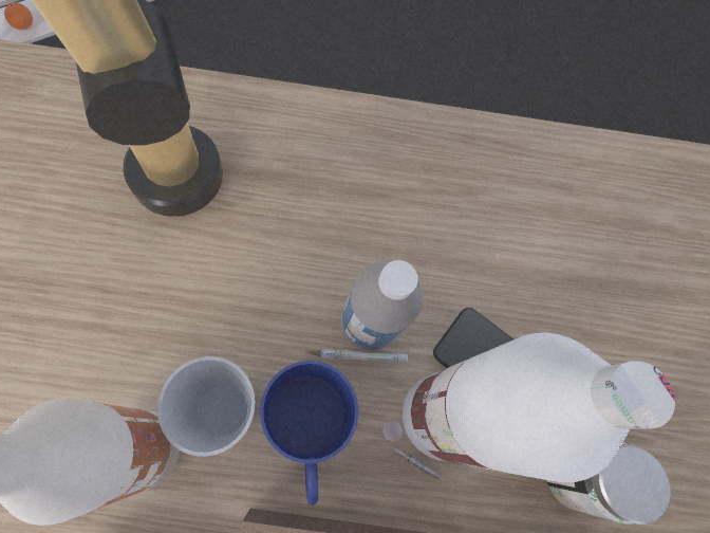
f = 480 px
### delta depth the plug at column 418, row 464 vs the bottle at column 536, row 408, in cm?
22.5

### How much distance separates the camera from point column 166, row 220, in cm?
55.4

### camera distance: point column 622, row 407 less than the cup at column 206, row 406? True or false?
true

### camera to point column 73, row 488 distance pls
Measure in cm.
27.3

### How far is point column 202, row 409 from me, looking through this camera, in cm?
48.7

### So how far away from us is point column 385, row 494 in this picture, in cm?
48.7

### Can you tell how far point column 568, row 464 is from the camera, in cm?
27.3

